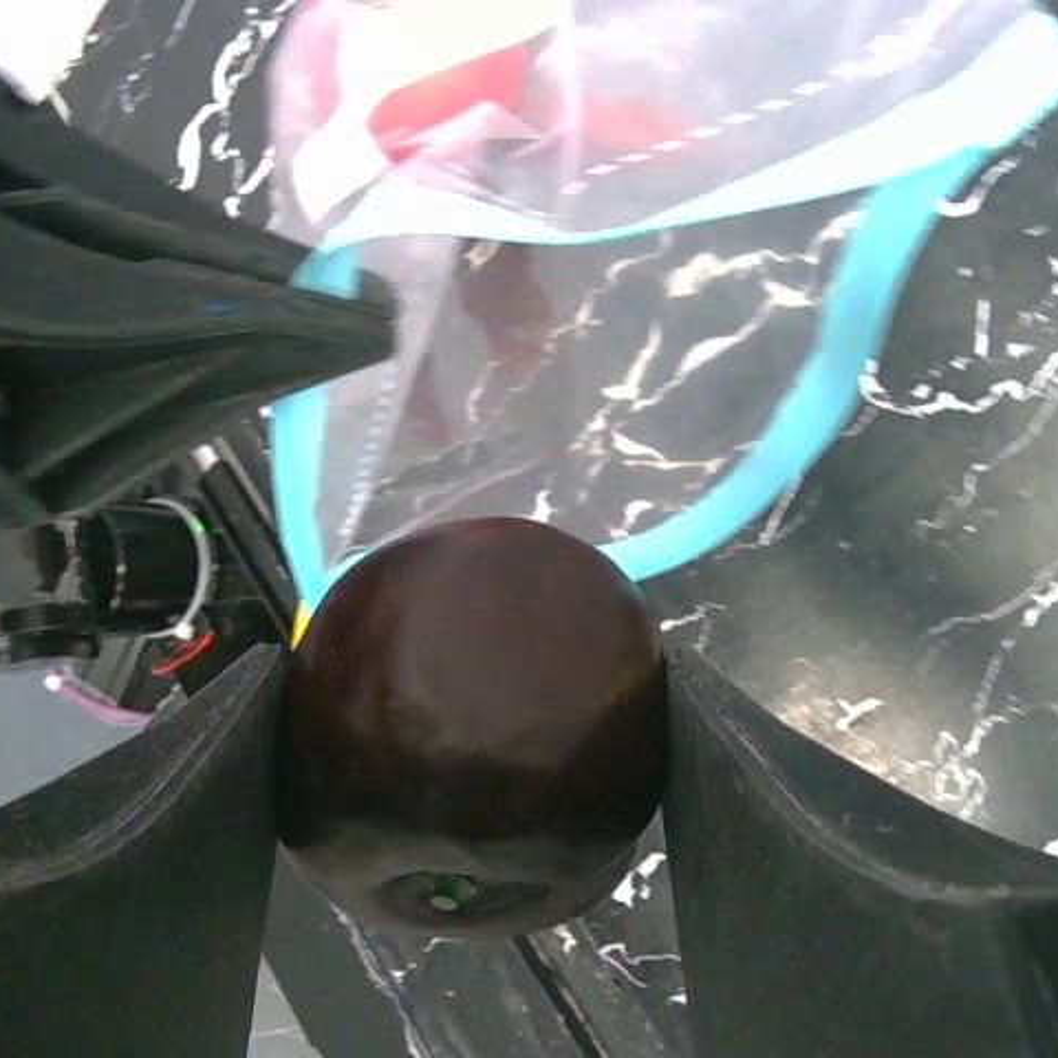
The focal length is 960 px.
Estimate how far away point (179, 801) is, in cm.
8.7
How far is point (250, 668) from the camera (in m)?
0.13
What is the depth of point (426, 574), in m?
0.13
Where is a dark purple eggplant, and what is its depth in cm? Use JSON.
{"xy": [479, 763], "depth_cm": 12.0}
